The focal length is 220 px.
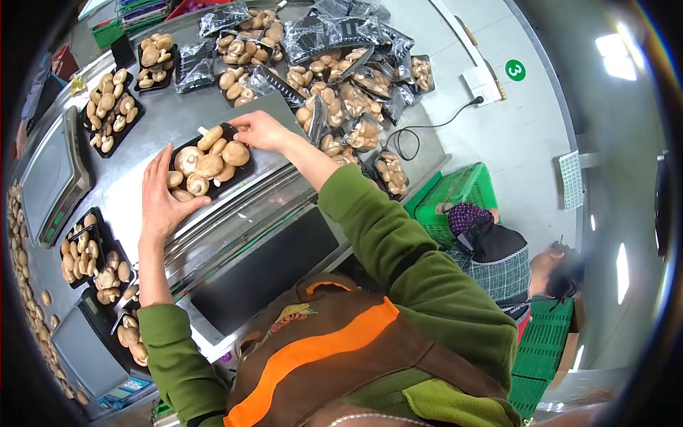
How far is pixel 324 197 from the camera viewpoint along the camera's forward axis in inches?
14.44

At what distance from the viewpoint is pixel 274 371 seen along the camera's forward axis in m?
0.164

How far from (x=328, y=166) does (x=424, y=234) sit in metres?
0.192

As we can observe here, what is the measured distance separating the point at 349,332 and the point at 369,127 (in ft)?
1.986

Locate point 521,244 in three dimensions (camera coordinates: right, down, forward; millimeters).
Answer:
(523, 109, 460)

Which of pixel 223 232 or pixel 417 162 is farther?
pixel 417 162

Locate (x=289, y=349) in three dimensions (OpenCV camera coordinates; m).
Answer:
(-0.052, 0.148, 0.187)

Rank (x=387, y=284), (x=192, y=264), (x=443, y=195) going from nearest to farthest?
(x=387, y=284), (x=192, y=264), (x=443, y=195)

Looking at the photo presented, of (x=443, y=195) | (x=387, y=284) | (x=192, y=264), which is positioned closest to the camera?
(x=387, y=284)

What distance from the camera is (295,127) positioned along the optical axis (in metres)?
0.488

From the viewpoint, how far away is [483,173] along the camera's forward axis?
93.4cm

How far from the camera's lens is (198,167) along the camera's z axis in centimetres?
31.3

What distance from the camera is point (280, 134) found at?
14.43 inches

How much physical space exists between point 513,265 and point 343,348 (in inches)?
21.89

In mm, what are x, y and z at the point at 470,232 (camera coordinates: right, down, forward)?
(421, 83, 609)

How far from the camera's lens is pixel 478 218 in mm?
593

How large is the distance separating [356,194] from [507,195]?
1.099 m

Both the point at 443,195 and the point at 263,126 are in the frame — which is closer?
the point at 263,126

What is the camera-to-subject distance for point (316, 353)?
0.173m

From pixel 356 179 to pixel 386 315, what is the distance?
20.6 centimetres

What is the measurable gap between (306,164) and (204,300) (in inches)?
14.84

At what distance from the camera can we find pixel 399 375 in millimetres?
137
